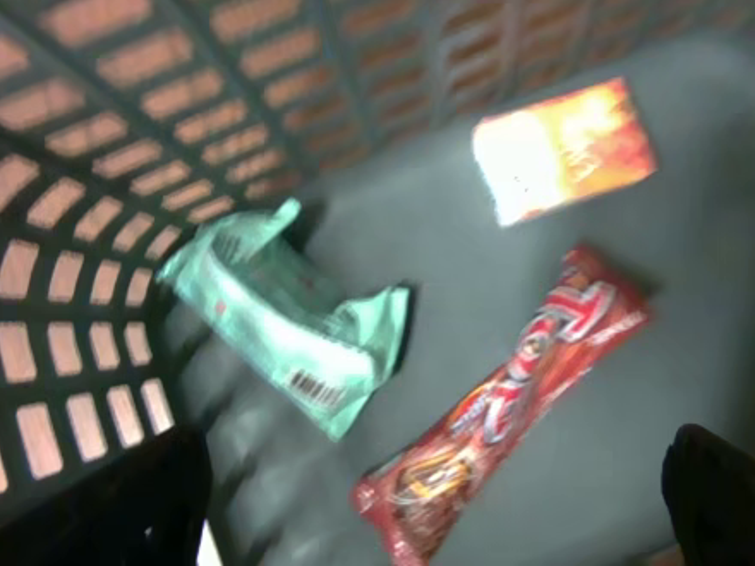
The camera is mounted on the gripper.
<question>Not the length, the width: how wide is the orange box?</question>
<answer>Around 2.0 inches, I'd say.</answer>
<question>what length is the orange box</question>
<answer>I'd guess 3.1 inches.</answer>
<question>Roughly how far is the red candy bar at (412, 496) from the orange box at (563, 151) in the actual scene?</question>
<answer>7.0 inches or so.</answer>
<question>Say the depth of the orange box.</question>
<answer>The depth is 10.5 inches.</answer>
